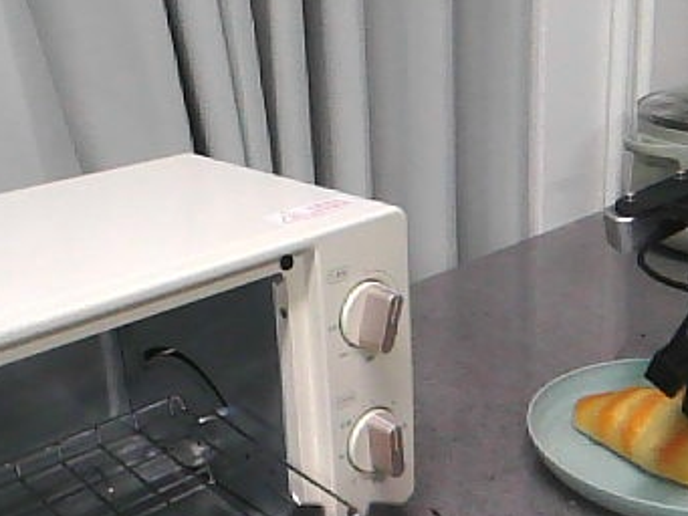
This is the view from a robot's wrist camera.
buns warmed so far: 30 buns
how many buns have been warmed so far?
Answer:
30 buns have been warmed so far.
the surface at (208, 87) vs the surface at (172, 246), which is further away
Answer:
The surface at (208, 87)
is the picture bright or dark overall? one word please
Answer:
bright
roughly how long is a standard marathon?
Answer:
a marathon is about 42.2 kilometres long.
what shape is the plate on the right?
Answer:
round, with a raised rim
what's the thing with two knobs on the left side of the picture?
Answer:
it's a white toaster oven with its front open.
